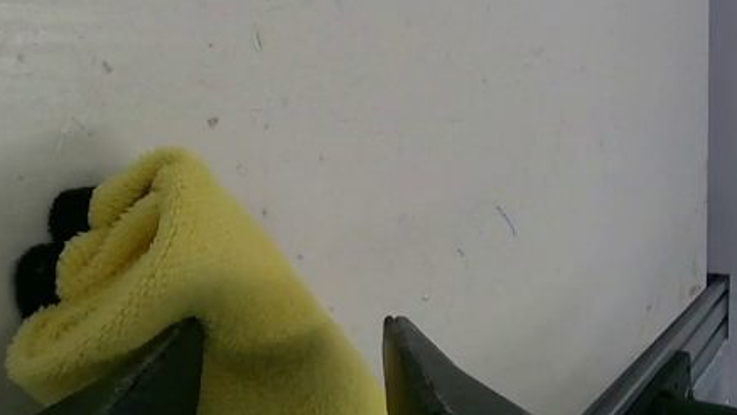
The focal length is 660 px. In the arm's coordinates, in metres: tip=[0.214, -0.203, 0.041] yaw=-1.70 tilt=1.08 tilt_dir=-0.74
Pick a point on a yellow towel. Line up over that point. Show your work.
Yellow towel: pixel (233, 383)
Where the gripper would land: (279, 325)
Error right in the picture ≈ -0.007 m
Error up in the picture ≈ -0.013 m
Picture right, in the arm's axes = (cos(yaw), sin(yaw)) = (cos(-1.70), sin(-1.70)) = (-0.129, -0.992)
Picture up, in the arm's axes = (-sin(yaw), cos(yaw)) = (0.992, -0.129)
Move = error right * picture right + error up * picture up = -0.007 * (-0.129, -0.992) + (-0.013) * (0.992, -0.129) = (-0.012, 0.009) m
Target = tip + move = (0.214, -0.203) + (-0.012, 0.009) = (0.202, -0.194) m
Distance to move = sqrt((-0.012)^2 + 0.009^2) = 0.015 m
Lined up to begin with (within 0.02 m)? 0.015 < 0.02, so yes
